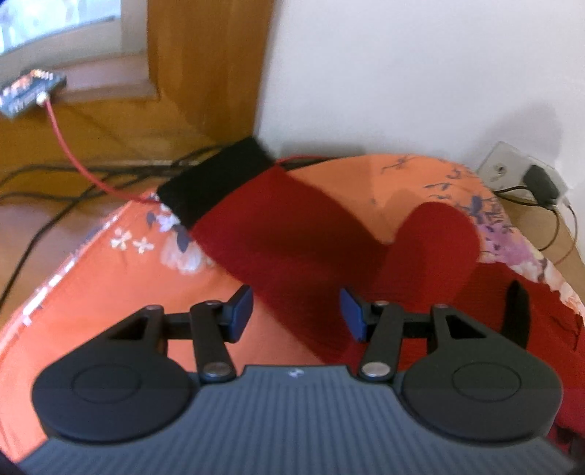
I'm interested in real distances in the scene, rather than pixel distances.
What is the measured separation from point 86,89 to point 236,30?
0.535 ft

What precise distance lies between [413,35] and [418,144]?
0.143 metres

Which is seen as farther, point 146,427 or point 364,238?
point 364,238

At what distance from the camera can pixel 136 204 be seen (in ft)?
0.709

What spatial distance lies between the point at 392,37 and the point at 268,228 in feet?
0.677

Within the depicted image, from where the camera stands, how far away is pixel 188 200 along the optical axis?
19.8cm

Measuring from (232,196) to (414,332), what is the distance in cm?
17.8

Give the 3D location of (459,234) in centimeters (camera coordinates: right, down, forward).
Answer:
(11.4, 0.6, 16.8)

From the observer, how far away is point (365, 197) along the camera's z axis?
0.863ft

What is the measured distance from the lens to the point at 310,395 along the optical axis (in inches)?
2.01

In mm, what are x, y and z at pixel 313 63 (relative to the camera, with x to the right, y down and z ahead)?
(14, -146, 213)

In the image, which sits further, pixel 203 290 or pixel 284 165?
pixel 284 165

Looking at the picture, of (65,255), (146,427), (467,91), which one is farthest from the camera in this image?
(467,91)

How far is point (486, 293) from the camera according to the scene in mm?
233

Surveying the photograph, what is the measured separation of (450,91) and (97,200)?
391mm

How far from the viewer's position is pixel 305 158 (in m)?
0.279

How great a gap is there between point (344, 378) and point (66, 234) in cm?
26.8

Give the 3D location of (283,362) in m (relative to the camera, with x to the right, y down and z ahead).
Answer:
(-0.010, 0.096, 0.175)

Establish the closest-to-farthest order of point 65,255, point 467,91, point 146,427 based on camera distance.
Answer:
1. point 146,427
2. point 65,255
3. point 467,91

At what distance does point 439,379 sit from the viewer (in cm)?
5.1

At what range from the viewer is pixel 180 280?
7.52 inches

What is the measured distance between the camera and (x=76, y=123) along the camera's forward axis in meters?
0.194

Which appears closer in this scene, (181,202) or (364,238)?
(181,202)
